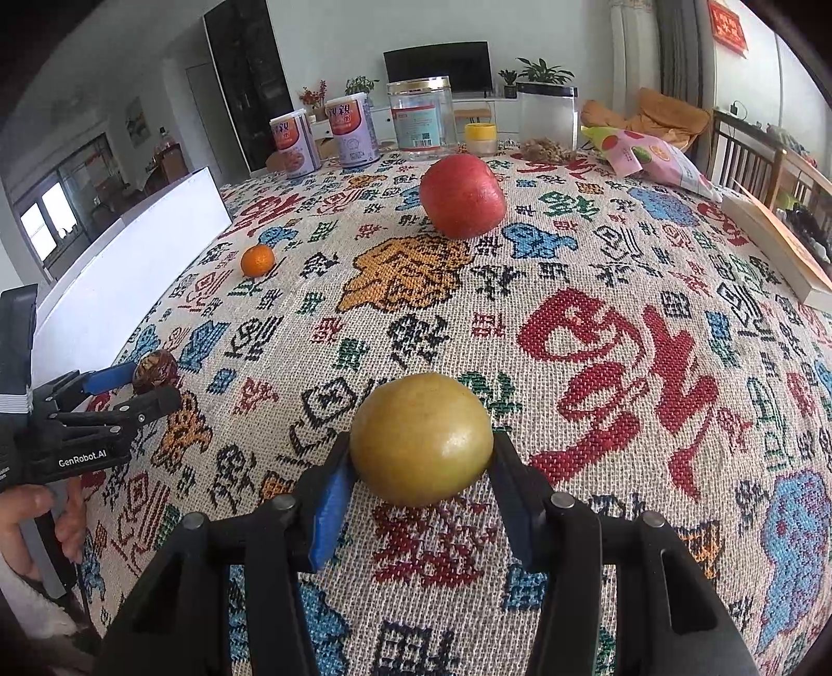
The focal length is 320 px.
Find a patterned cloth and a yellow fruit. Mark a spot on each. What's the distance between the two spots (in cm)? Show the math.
Patterned cloth: pixel (645, 360), depth ≈ 14.2 cm
Yellow fruit: pixel (420, 435), depth ≈ 9.3 cm
Offset across the image ≈ 12.3 cm
Depth offset = 14.2 − 9.3 = 4.9 cm
Total distance = √(offset across the image² + depth offset²) = √(12.3² + 4.9²) = 13.2 cm
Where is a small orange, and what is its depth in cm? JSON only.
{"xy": [258, 259], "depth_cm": 23.9}
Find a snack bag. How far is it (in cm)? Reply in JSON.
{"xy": [631, 151], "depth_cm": 27.2}
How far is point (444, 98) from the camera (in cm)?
33.2
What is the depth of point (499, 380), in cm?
14.9
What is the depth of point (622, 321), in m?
0.162
